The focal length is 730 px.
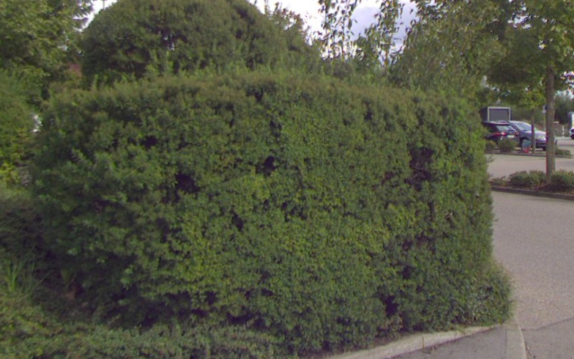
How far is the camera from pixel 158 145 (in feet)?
11.2

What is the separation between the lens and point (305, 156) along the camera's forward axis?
12.5ft

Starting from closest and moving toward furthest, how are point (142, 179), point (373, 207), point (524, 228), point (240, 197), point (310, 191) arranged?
point (142, 179)
point (240, 197)
point (310, 191)
point (373, 207)
point (524, 228)

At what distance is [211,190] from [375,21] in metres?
3.22

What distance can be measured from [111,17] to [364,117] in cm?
200

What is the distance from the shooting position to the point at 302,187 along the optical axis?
3.80 m

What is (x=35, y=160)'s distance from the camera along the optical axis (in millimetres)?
3684

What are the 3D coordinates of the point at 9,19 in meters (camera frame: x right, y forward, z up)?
(-7.75, 20.11, 4.31)

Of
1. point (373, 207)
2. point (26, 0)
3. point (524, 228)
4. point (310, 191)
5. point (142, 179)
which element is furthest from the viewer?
point (26, 0)

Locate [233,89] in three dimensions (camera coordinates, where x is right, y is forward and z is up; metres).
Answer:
(-0.27, 3.66, 0.44)

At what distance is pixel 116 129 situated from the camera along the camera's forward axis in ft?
11.2

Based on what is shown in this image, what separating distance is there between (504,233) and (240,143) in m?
6.78

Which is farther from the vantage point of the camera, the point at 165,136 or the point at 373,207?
the point at 373,207

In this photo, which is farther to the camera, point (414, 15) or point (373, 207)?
point (414, 15)

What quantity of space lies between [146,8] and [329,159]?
1896 millimetres

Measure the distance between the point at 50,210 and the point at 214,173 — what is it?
0.83m

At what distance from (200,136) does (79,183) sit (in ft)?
1.96

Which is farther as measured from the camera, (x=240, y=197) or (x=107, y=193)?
(x=240, y=197)

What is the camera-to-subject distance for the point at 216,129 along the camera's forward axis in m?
3.59

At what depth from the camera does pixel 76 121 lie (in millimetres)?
3459

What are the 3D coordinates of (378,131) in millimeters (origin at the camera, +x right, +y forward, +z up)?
(513, 4088, 262)

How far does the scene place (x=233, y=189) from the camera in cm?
353

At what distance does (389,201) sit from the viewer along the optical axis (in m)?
4.31
